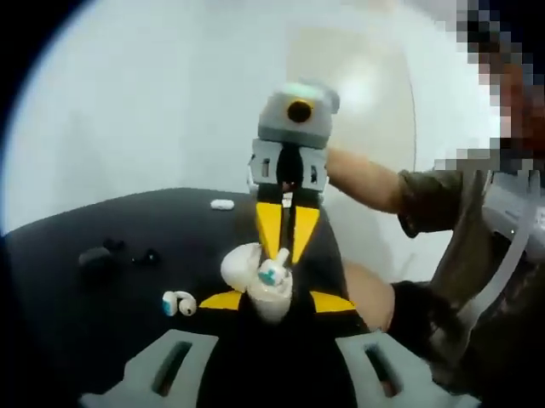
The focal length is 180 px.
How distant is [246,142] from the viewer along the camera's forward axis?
70.0 cm

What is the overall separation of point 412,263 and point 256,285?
0.96m

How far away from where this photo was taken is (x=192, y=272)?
0.530 feet

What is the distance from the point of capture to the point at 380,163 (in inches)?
25.40

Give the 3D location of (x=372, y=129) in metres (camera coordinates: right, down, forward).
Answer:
(0.388, -0.327, 0.615)

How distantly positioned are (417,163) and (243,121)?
79.2cm

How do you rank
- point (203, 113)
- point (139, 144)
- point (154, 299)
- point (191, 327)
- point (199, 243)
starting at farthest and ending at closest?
point (203, 113) > point (139, 144) > point (199, 243) > point (154, 299) > point (191, 327)

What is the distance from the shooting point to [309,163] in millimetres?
173

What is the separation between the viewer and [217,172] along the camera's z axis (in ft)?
2.46

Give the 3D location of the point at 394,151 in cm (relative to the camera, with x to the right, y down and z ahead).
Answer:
(49.5, -24.4, 62.1)

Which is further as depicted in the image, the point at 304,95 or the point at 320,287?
the point at 320,287

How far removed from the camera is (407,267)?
0.71m

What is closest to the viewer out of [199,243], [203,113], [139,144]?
[199,243]

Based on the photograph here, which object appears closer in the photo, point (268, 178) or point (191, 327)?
point (191, 327)

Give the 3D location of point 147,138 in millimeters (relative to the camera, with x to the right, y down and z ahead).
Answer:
(-517, -283, 537)

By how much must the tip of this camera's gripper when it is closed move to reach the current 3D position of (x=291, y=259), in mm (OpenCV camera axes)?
(12, -15, 1)

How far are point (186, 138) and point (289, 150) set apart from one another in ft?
2.46

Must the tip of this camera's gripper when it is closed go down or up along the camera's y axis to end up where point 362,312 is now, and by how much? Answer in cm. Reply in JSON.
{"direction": "down", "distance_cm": 10.8}

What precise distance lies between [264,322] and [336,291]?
8.6cm

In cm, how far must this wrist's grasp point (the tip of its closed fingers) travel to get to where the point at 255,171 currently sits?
9.3

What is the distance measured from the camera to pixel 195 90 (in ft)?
2.17

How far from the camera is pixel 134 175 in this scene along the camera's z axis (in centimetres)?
52.2

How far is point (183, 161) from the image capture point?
2.486ft

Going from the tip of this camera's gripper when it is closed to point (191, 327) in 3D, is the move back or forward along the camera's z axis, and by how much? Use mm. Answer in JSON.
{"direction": "back", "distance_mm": 60}

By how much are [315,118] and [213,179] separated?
687 mm

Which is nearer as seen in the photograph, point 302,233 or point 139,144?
point 302,233

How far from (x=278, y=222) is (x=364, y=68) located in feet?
2.77
